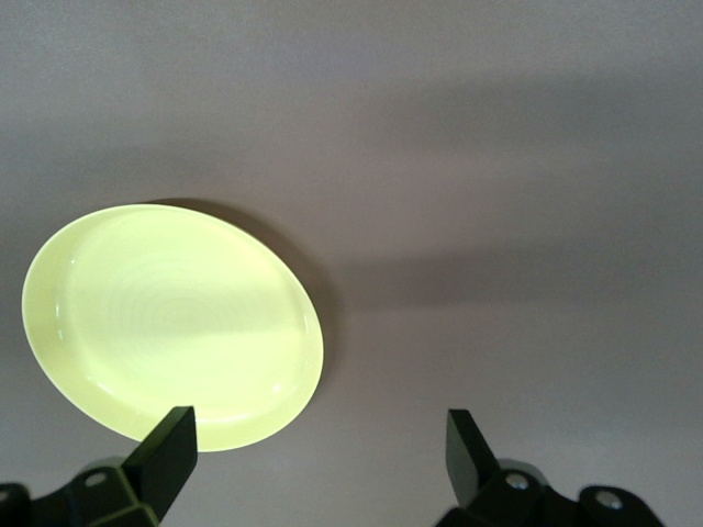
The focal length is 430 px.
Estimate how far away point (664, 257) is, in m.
0.255
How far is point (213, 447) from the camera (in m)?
0.301
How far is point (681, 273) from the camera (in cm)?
25.9
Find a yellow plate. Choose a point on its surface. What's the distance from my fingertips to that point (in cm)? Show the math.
Where the fingertips would meet: at (326, 419), depth ≈ 16.4 cm
Yellow plate: at (157, 307), depth ≈ 27.3 cm
Ahead = object depth − fingertip depth = 27.3 − 16.4 = 10.9 cm
Right of the fingertips ≈ -11.6 cm
Down from the fingertips ≈ -3.2 cm
Distance = √(ahead² + right² + down²) = √(10.9² + (-11.6)² + (-3.2)²) = 16.2 cm
